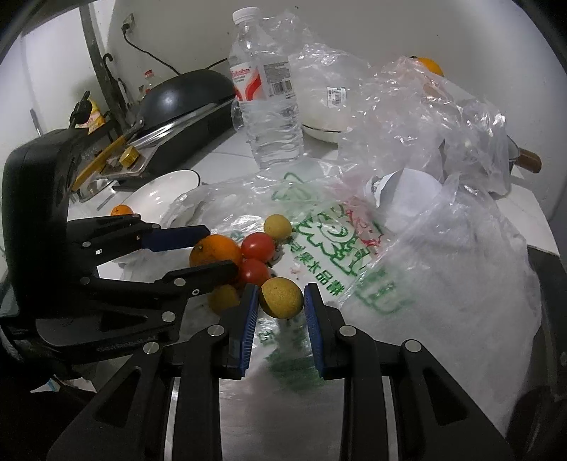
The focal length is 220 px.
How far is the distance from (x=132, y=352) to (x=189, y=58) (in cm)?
83.8

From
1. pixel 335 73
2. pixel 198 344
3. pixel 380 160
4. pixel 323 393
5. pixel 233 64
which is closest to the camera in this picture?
pixel 198 344

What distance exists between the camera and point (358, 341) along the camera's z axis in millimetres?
71

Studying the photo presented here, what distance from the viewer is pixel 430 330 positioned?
10.9cm

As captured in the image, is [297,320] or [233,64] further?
[233,64]

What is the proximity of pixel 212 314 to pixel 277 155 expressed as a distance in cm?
19.5

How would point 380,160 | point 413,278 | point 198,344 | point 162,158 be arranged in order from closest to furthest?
point 198,344
point 413,278
point 380,160
point 162,158

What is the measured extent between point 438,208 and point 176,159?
1.429 feet

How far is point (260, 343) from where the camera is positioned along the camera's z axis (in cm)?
13.9

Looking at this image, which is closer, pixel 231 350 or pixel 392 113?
pixel 231 350

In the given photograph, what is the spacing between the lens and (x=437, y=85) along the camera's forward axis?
101mm

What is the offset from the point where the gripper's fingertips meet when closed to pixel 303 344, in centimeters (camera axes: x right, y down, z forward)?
(1.4, 4.0, 0.4)

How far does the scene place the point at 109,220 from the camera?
5.67 inches

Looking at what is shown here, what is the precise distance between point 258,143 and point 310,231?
0.433ft

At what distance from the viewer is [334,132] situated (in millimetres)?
284

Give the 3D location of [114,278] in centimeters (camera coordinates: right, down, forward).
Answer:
(-21.6, 6.0, 21.9)

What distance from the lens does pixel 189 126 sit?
1.165 feet

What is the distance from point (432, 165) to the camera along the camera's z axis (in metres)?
0.14

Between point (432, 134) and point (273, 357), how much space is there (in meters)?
0.20

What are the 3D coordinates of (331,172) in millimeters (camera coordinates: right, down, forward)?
(45, -52, 182)

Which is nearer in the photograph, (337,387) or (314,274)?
(337,387)

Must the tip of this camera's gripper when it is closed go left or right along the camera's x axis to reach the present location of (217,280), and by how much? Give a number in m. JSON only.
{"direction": "left", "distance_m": 0.045}

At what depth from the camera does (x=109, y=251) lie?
0.417ft

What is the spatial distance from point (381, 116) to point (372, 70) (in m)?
0.16

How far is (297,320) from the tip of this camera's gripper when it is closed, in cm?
3.4

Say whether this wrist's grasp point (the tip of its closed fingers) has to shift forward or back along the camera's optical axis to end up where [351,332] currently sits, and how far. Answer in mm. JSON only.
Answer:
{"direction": "back", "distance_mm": 53}

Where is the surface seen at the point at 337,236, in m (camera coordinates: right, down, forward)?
(0.052, 0.004, 0.193)
